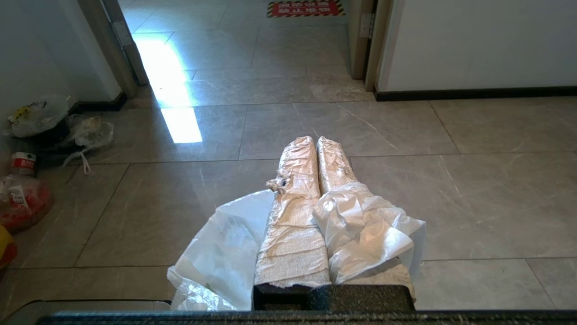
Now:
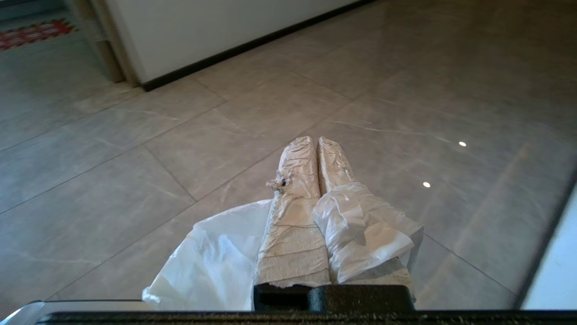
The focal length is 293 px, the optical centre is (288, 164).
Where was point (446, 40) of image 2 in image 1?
hidden
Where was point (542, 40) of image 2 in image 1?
hidden
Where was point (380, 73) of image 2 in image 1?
hidden
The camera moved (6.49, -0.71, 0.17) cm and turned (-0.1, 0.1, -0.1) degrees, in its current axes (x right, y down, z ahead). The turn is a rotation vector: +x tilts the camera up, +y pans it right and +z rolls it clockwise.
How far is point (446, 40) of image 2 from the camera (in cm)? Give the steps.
In image 1: hidden, so can't triangulate
Estimated depth ≈ 180.1 cm
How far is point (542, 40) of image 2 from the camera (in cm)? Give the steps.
In image 1: hidden, so can't triangulate
Estimated depth ≈ 178.0 cm
